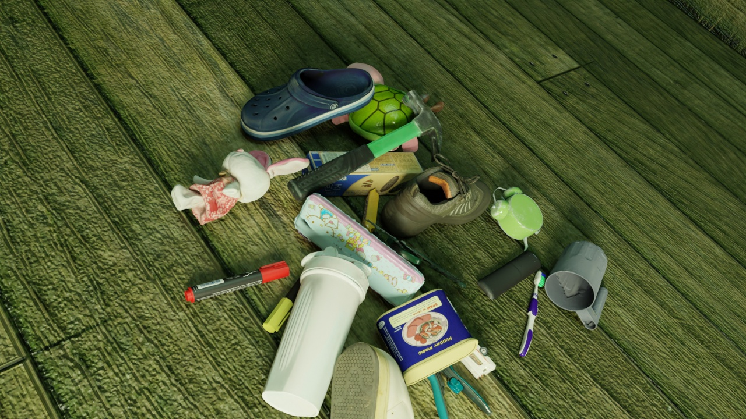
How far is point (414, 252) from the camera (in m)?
0.801
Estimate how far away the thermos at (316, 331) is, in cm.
70.3
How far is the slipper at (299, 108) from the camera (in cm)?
94.6
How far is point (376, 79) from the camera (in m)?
0.989
